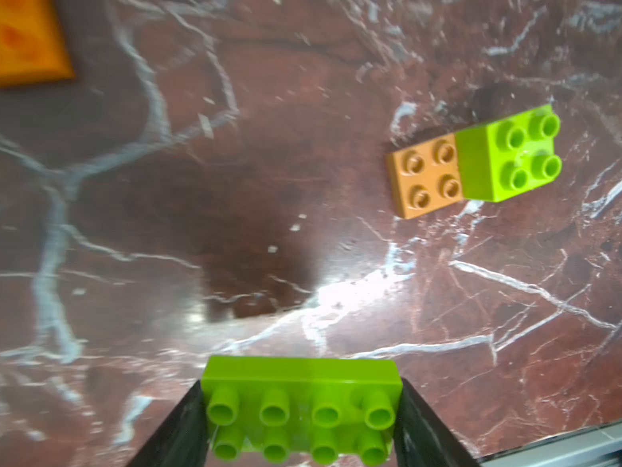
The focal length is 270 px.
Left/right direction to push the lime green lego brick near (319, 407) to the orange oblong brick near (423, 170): right.
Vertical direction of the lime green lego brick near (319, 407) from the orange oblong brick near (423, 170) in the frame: down
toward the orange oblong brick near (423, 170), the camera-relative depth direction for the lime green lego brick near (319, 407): farther
